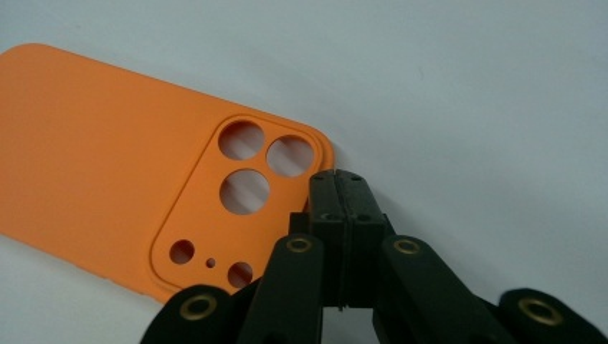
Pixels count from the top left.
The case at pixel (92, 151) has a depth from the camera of 10.3 cm.
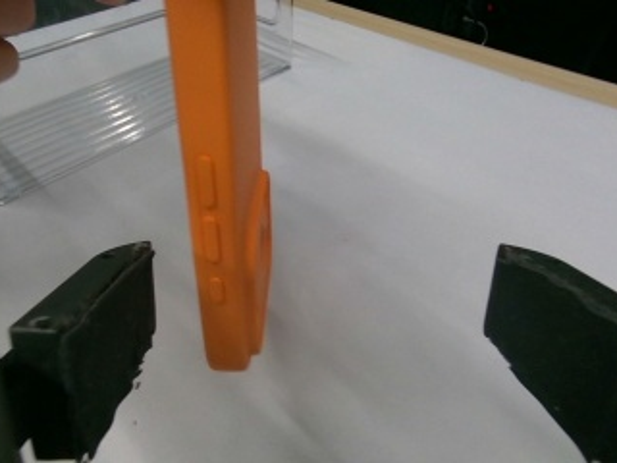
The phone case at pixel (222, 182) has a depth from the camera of 9.0 cm.
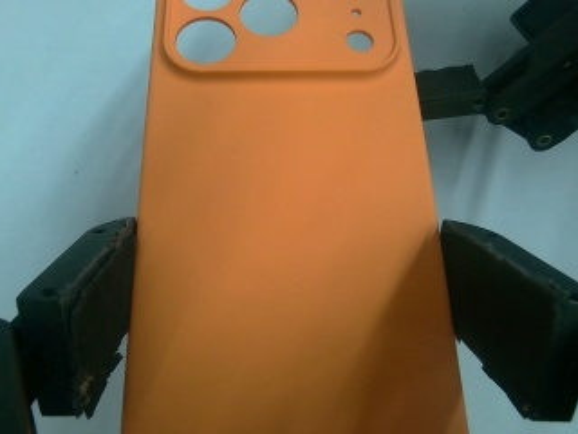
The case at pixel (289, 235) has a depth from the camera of 8.4 cm.
